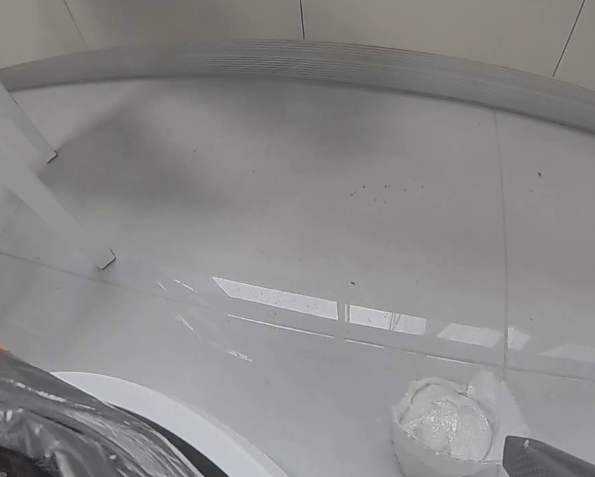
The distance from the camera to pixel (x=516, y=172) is 474 mm.
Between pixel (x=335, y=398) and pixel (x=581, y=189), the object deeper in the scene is pixel (x=581, y=189).
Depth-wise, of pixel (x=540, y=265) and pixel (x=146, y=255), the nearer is pixel (x=540, y=265).
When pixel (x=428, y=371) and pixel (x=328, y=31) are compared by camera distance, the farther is pixel (x=328, y=31).
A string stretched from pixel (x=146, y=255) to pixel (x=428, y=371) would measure 385 mm.
